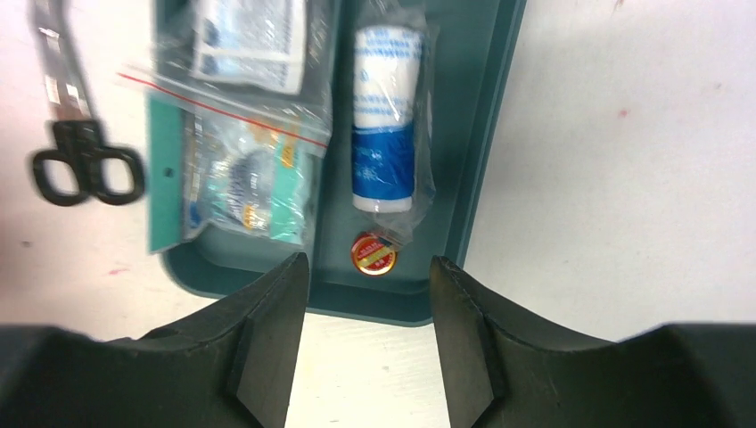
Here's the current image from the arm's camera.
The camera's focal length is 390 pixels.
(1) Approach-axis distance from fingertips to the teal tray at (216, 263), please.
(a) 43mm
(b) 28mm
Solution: (a) 43mm
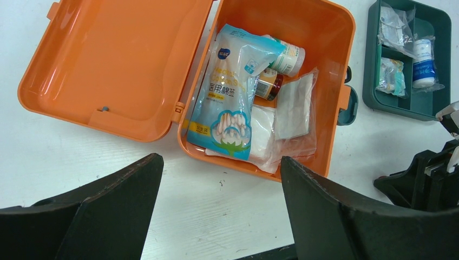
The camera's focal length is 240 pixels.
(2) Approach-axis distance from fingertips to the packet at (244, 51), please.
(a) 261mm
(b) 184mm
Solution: (b) 184mm
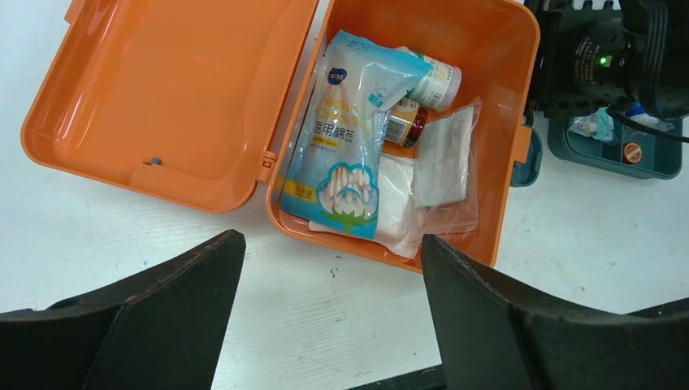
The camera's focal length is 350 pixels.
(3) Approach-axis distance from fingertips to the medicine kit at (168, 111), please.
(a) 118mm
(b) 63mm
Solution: (a) 118mm
